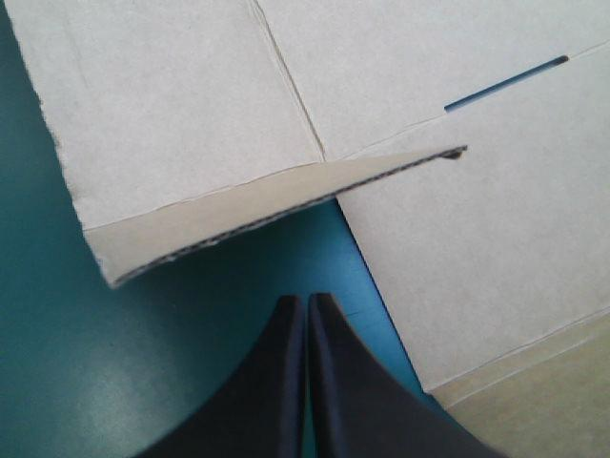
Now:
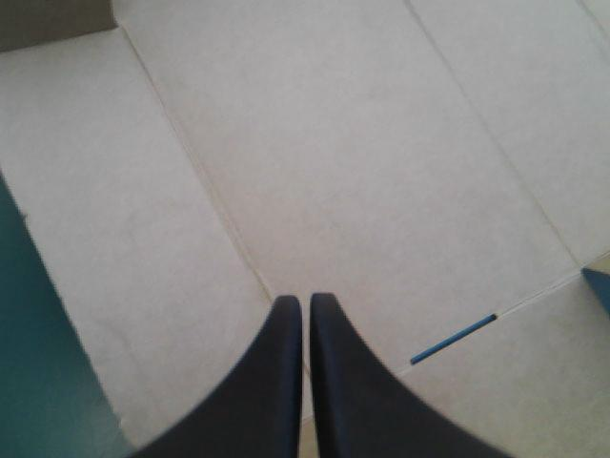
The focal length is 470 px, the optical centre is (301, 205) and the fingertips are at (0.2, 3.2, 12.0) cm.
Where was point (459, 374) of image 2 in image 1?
[512, 126]
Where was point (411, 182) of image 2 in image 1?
out of view
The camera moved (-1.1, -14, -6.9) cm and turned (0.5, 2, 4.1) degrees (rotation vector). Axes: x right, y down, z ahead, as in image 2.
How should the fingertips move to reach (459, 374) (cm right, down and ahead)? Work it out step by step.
In image 1: (512, 126)
Lens distortion: small
Corrected for the turn = (512, 126) rotated by (-0.5, -2, -4.1) degrees = (486, 117)
Parallax in y = 117 - 374 = -257 px
Pixels from centre = 117 - 205 = -88 px
Depth = (focal length * move down - pixels from centre * move ahead) / parallax = (470 * (-14) - (-88) * (-6.9)) / (-257) = (-6580 - 607.2) / (-257) = -7187.2 / (-257) = 28.0 cm
Right of the camera = (x - centre x) * depth / focal length = (459 - 301) * 28.0 / 470 = 9.4 cm
Down from the camera = (y - centre y) * depth / focal length = (374 - 205) * 28.0 / 470 = 10.1 cm
Offset = (right, down, depth) - fingertips = (9.4, 10.1, 28.0) - (0.2, 3.2, 12.0) = (9.2, 6.9, 16.0) cm
Between the fingers? no
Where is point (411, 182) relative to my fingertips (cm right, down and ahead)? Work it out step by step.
In image 1: out of view, so can't triangulate
Depth by eye ≈ 30.3 cm
Right of the camera = (x - centre x) * depth / focal length = (411 - 301) * 30.3 / 470 = 7.1 cm
Down from the camera = (y - centre y) * depth / focal length = (182 - 205) * 30.3 / 470 = -1.5 cm
Offset = (right, down, depth) - fingertips = (7.1, -1.5, 30.3) - (0.2, 3.2, 12.0) = (6.9, -4.7, 18.3) cm
Between the fingers? no
